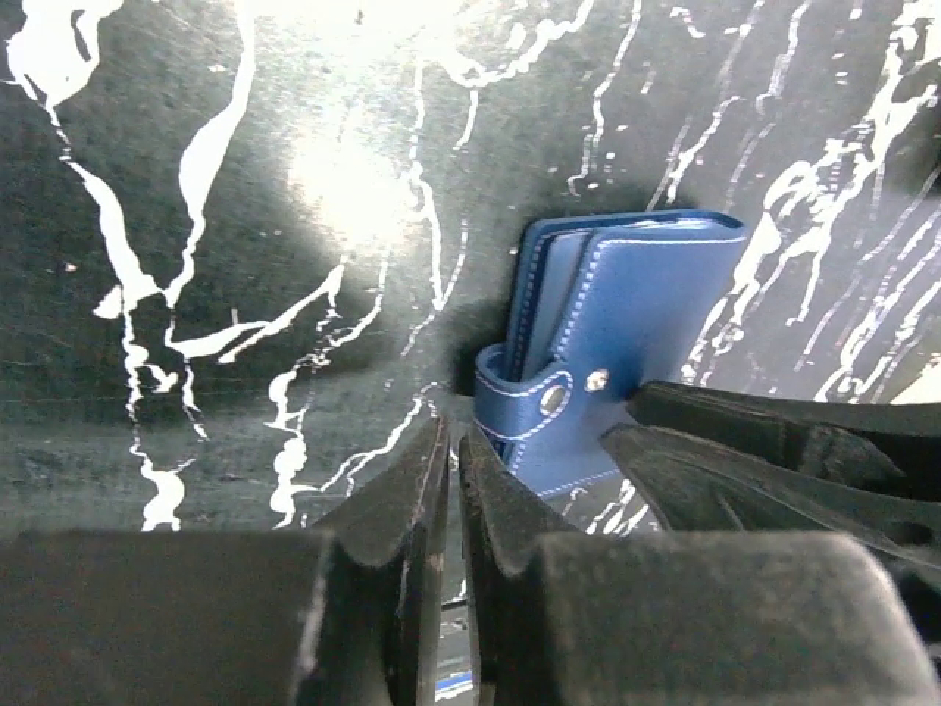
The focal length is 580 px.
**Question:** Approach-axis distance from fingertips to the card holder at (615, 293), please.
1. 20 millimetres
2. 39 millimetres
3. 5 millimetres
4. 10 millimetres
**Answer:** 2.

**Question:** Is the card holder at (615, 293) left or right of the gripper, and by how much?
1. 46 millimetres left
2. 46 millimetres right
**Answer:** 2.

